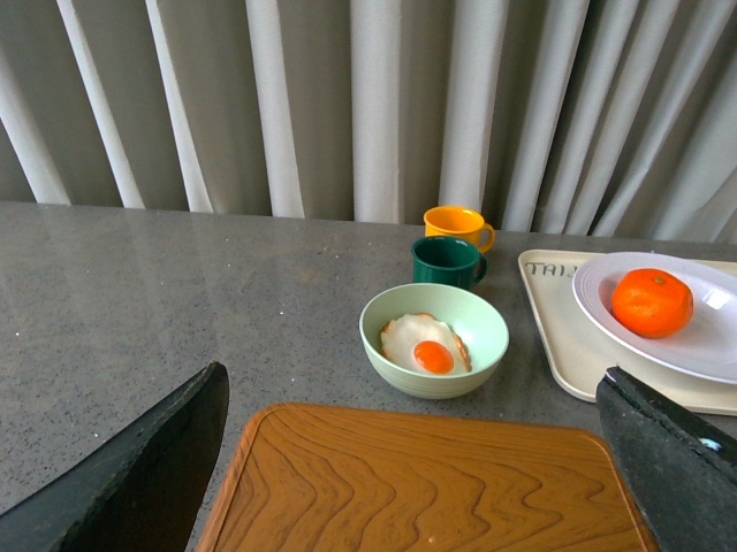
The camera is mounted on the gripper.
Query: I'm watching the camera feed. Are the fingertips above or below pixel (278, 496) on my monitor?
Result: Above
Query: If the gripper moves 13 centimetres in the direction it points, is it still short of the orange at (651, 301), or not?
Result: Yep
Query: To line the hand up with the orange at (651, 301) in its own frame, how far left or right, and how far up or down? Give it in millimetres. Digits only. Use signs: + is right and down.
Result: (274, 174)
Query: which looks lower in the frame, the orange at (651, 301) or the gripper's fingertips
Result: The gripper's fingertips
